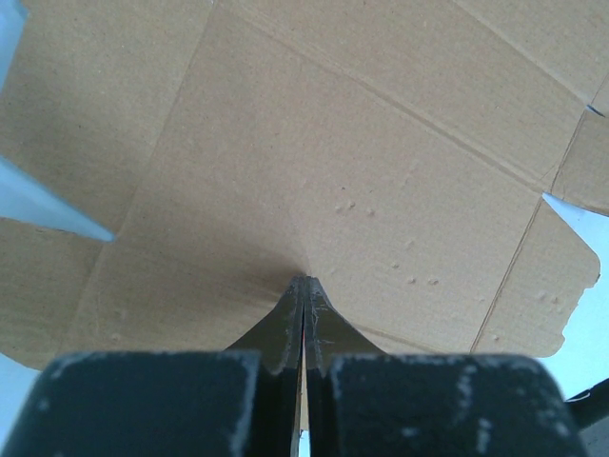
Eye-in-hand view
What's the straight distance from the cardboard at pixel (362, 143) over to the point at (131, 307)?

around 0.107m

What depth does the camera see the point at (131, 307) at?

around 0.134m

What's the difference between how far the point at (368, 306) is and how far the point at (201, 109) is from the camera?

around 0.033m

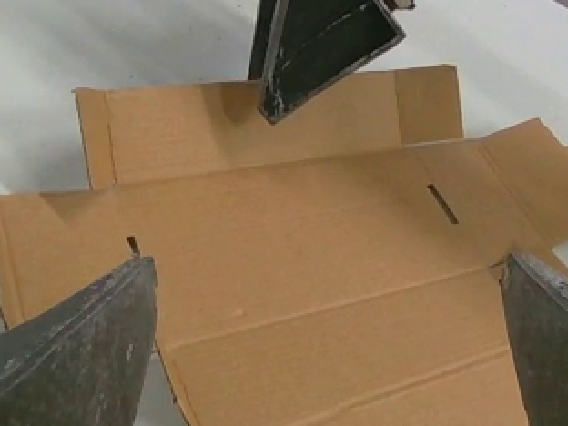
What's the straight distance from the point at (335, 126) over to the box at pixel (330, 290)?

around 0.107m

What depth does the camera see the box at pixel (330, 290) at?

around 0.336m

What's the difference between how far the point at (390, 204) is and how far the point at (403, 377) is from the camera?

around 0.077m

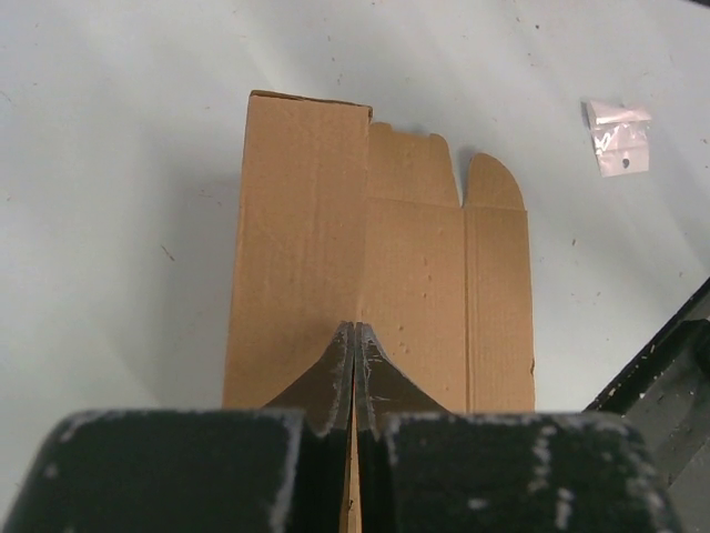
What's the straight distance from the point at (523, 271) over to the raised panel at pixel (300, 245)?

around 0.195m

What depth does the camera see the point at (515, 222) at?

around 0.307m

